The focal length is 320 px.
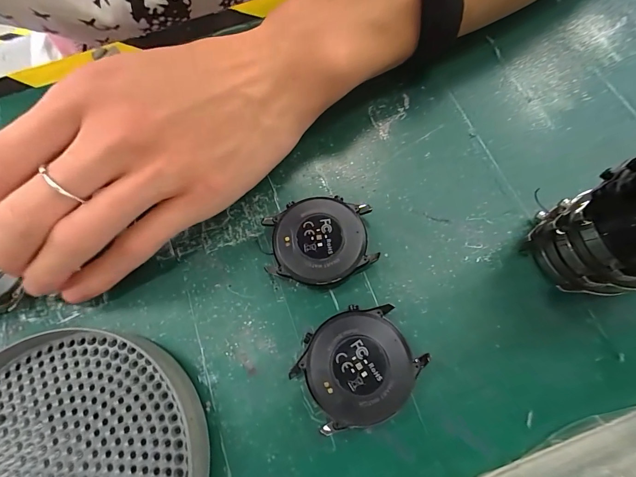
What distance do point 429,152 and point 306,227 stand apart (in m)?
0.082

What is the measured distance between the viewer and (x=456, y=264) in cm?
15.5

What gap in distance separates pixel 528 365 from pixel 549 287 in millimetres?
37

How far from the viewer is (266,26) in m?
0.153

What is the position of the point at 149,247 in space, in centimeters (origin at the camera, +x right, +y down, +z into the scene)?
(-7.5, 0.4, 14.3)

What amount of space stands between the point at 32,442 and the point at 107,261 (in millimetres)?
80

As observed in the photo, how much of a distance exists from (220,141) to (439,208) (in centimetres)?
11.0

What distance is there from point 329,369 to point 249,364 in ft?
0.126

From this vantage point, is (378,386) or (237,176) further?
(237,176)

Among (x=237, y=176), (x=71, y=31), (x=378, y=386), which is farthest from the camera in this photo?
(x=71, y=31)

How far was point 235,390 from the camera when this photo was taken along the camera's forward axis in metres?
0.143

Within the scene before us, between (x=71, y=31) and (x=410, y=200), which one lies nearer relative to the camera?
(x=410, y=200)

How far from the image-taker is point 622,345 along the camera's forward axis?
141 mm

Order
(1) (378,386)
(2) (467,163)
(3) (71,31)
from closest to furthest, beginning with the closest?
(1) (378,386) < (2) (467,163) < (3) (71,31)

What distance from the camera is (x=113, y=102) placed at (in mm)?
123

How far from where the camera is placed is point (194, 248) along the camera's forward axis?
0.548 feet

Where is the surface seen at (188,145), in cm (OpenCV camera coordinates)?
(-5.4, -3.8, 13.3)

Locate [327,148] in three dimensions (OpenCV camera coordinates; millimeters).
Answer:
(5, -51, 183)

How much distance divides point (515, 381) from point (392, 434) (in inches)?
2.23

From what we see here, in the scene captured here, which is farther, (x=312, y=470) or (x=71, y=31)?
(x=71, y=31)

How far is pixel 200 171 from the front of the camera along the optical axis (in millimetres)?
138

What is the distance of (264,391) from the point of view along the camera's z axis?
143 millimetres

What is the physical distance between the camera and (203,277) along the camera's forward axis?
0.162m
